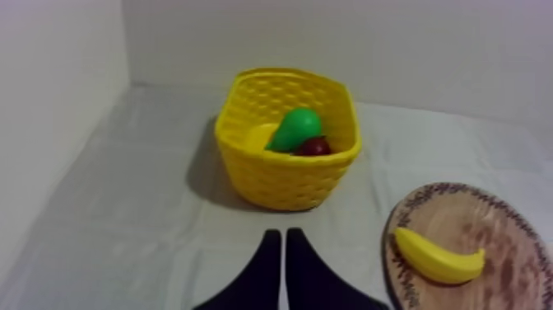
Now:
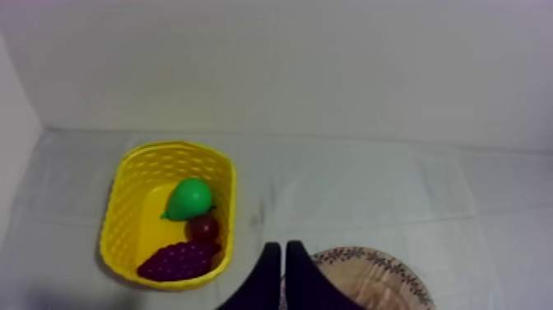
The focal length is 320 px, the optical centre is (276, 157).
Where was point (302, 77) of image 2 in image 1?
[393, 38]
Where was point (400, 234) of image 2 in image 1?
[496, 181]
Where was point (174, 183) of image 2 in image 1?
[278, 120]
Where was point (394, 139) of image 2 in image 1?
[473, 112]
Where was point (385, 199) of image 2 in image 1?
[476, 154]
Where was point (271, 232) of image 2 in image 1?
[378, 168]
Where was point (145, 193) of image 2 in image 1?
[249, 123]
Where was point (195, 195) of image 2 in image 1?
[307, 120]
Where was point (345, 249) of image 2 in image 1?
[450, 184]
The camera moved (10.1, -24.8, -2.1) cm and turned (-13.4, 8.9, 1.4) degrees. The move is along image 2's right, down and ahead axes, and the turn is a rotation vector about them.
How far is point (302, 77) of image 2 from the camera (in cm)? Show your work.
Same point in image 1: (393, 38)
Lens distortion: too large to triangulate
Depth ~ 58.8 cm
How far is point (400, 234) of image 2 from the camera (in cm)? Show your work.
Same point in image 1: (496, 181)
Lens distortion: too large to triangulate
Depth ~ 59.9 cm
